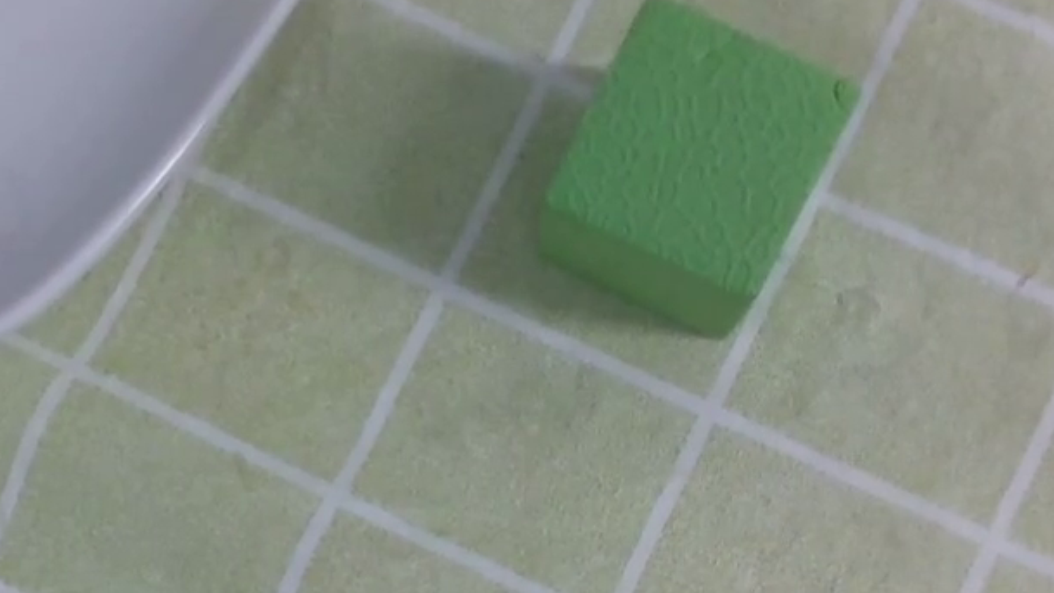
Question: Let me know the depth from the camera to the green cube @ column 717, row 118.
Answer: roughly 22.9cm

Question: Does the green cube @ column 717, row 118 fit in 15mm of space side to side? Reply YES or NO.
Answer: NO

